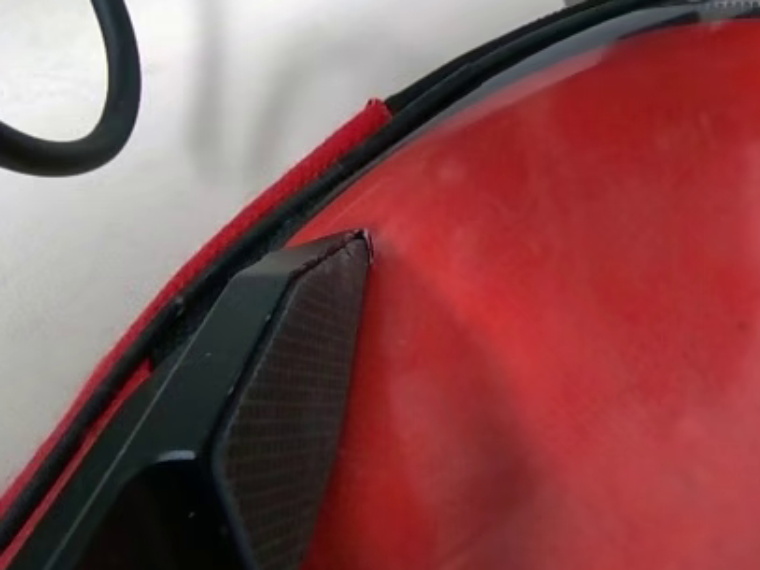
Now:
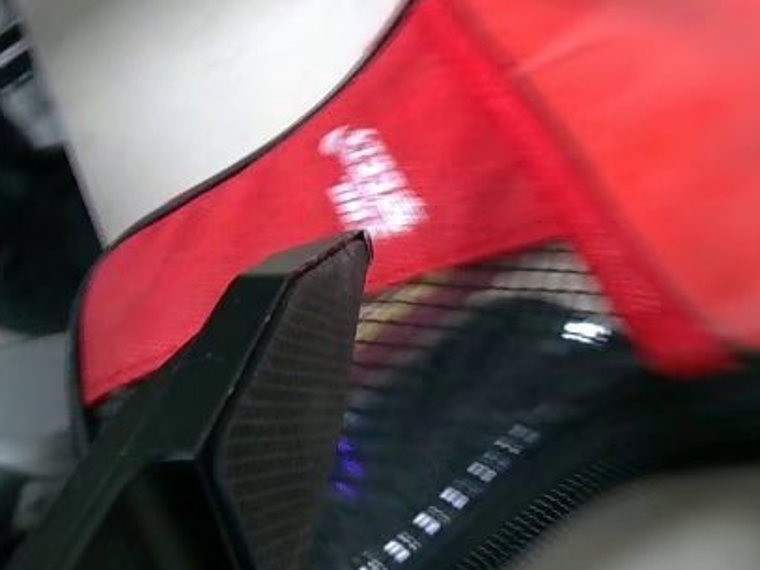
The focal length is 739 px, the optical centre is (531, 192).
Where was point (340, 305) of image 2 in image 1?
on the gripper
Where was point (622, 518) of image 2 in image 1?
out of view
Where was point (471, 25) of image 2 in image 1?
hidden
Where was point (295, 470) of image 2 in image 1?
on the gripper
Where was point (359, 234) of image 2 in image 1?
on the gripper
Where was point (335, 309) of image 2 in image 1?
on the gripper
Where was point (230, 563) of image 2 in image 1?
on the gripper
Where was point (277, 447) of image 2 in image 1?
on the gripper
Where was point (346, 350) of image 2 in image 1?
on the gripper
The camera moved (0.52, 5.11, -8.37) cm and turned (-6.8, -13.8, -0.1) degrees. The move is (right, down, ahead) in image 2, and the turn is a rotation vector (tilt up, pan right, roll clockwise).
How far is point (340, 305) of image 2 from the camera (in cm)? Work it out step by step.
Same point in image 1: it moves with the camera, so can't triangulate
Estimated depth ~ 9.3 cm
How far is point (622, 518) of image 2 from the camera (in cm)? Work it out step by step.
Same point in image 1: out of view, so can't triangulate
Estimated depth ~ 13.9 cm
